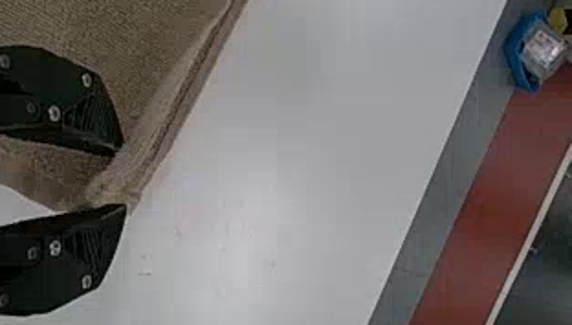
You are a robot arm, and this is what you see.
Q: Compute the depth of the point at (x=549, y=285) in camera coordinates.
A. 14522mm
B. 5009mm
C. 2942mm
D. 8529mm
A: C
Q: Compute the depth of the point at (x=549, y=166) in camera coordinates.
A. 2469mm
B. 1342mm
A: A
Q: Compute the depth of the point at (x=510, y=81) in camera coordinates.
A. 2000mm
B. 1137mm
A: A
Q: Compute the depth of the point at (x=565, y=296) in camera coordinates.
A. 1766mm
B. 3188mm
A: B
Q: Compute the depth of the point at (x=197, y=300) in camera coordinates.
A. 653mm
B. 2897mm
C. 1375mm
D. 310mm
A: D
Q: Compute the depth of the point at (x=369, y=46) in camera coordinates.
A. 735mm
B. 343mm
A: B
